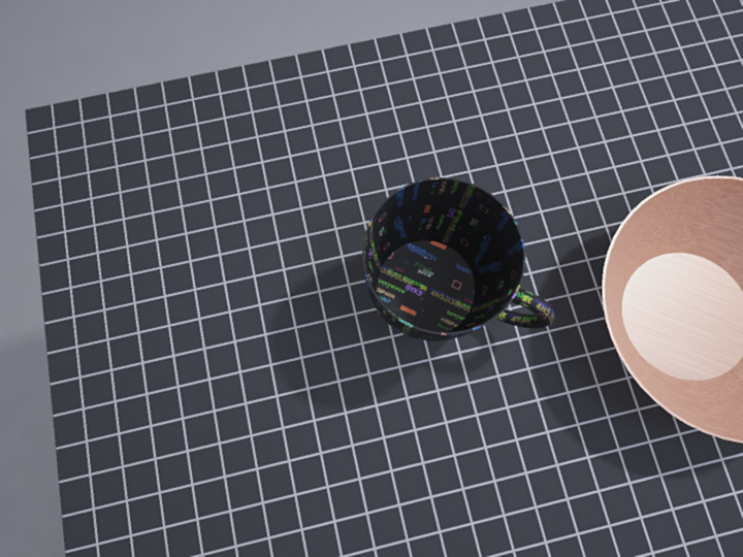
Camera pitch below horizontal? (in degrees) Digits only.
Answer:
77
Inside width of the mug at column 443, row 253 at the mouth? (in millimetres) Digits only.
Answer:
94
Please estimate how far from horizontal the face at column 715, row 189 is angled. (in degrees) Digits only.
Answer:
61
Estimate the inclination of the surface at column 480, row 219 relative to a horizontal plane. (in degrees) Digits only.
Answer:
88
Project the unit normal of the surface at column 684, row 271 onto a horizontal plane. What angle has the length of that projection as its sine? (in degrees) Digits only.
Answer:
0
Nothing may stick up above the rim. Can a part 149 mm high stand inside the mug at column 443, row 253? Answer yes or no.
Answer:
no
